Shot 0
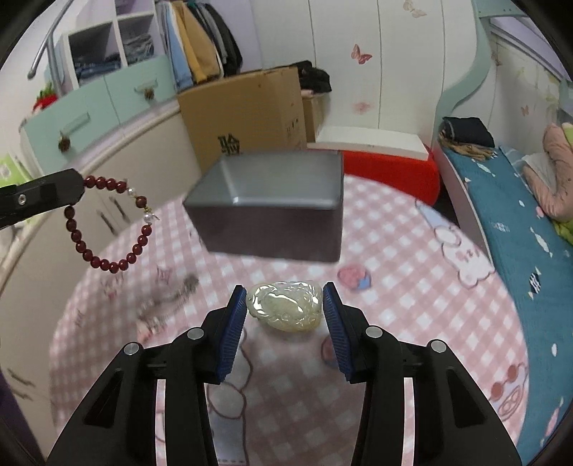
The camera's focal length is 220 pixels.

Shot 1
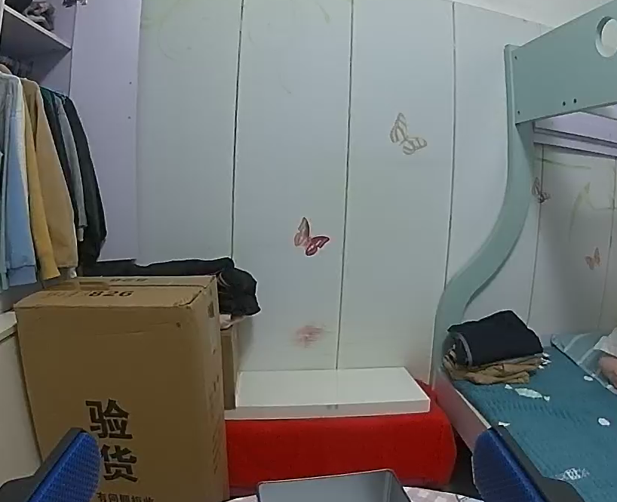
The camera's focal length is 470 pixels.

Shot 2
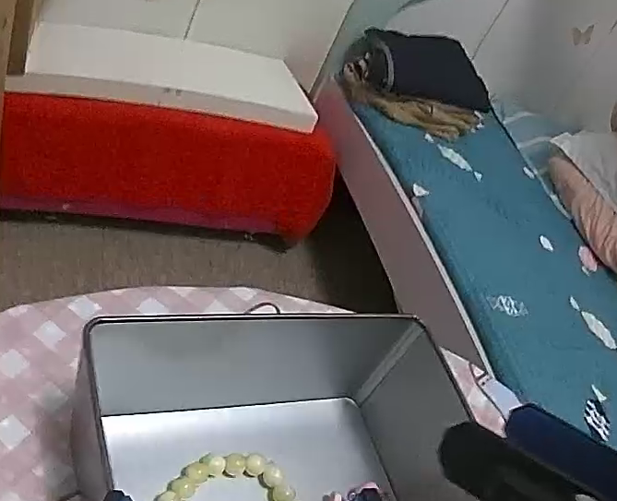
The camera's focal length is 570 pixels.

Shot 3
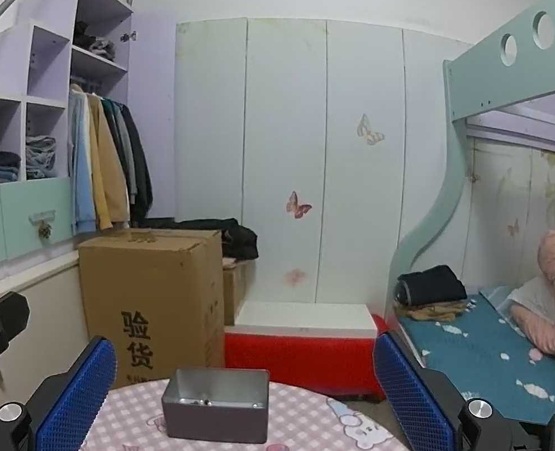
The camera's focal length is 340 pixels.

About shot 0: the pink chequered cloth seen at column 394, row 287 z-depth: 17.5 centimeters
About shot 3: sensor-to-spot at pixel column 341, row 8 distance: 154.5 centimeters
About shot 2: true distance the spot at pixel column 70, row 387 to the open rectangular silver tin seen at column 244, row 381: 7.7 centimeters
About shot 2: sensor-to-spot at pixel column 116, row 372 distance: 20.0 centimeters
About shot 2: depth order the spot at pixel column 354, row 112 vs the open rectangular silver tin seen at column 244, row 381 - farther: The spot at pixel column 354, row 112
